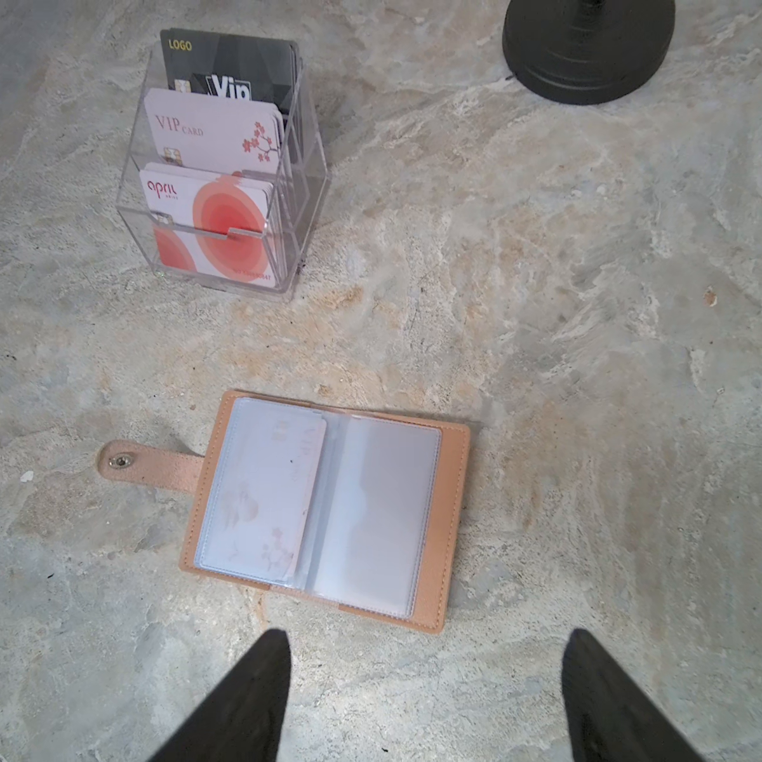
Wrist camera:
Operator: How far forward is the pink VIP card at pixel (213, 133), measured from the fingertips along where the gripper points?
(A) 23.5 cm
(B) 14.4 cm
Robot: A
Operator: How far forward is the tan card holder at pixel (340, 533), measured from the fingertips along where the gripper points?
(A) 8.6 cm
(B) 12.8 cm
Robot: B
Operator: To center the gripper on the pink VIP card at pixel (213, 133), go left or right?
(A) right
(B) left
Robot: B
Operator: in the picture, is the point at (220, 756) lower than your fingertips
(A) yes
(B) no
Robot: A
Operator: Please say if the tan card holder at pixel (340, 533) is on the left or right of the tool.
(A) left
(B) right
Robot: A
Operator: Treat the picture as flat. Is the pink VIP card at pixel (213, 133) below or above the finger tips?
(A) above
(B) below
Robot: A
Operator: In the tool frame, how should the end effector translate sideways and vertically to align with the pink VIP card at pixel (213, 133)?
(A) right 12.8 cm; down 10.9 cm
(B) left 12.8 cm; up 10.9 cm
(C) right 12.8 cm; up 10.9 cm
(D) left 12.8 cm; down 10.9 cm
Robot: B
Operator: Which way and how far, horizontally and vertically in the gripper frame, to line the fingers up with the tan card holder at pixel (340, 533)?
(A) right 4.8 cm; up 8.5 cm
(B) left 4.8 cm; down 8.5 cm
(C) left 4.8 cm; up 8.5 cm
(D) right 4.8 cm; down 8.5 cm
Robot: B
